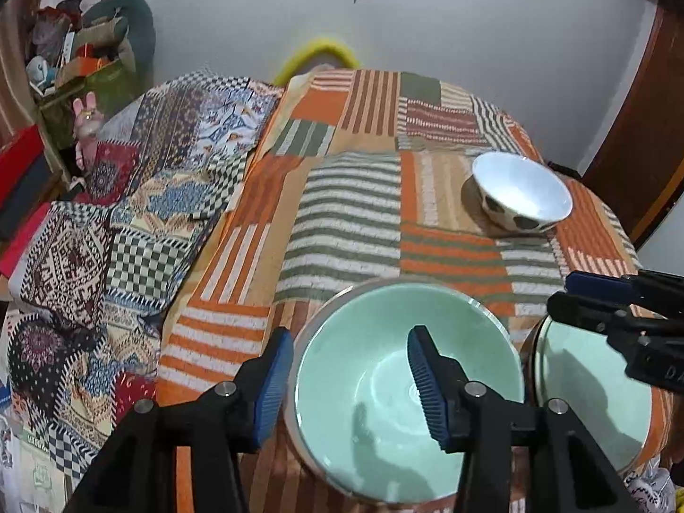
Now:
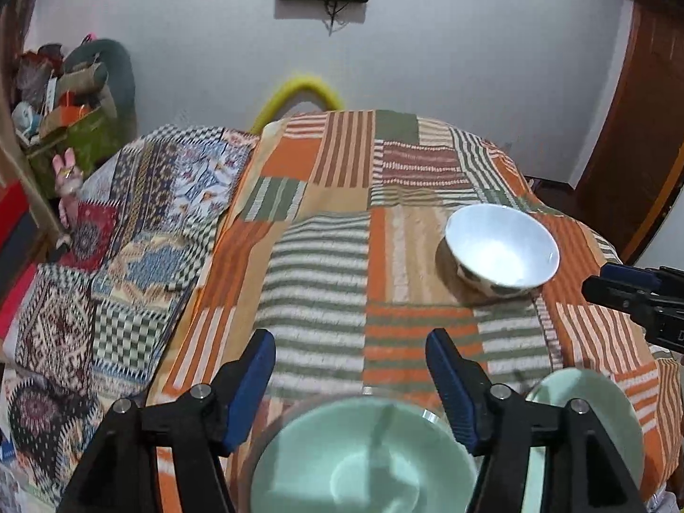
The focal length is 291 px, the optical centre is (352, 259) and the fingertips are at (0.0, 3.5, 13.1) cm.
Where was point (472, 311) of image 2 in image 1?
[495, 241]
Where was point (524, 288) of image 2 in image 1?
[542, 222]
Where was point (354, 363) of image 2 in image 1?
[392, 272]
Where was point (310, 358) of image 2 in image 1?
[350, 264]
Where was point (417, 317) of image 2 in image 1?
[446, 239]
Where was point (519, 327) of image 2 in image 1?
[537, 259]
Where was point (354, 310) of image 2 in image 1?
[390, 228]
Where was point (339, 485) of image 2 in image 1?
[378, 383]
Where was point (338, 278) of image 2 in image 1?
[374, 200]
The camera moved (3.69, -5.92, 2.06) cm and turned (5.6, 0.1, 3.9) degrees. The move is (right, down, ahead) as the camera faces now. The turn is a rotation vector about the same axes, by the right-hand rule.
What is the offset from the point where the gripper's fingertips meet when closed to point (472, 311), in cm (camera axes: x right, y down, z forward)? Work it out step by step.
Match in image 1: (495, 241)
Lens distortion: too large to triangulate
Depth: about 29.6 cm
Right of the camera: about 13.2 cm
Down from the camera: about 5.7 cm
Offset = (right, down, depth) - fingertips = (13.2, 5.7, 29.6) - (0.0, 3.5, 13.1) = (13.2, 2.2, 16.5) cm
Is that point where the fingertips would close? no
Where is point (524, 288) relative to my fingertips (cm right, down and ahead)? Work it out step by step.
Match in image 1: (542, 222)
Lens distortion: too large to triangulate
Depth: about 26.0 cm
Right of the camera: about 17.6 cm
Down from the camera: about 2.9 cm
Offset = (right, down, depth) - fingertips = (17.6, 2.9, 26.0) - (0.0, 3.5, 13.1) = (17.6, -0.6, 12.9) cm
Is that point where the fingertips would close? no
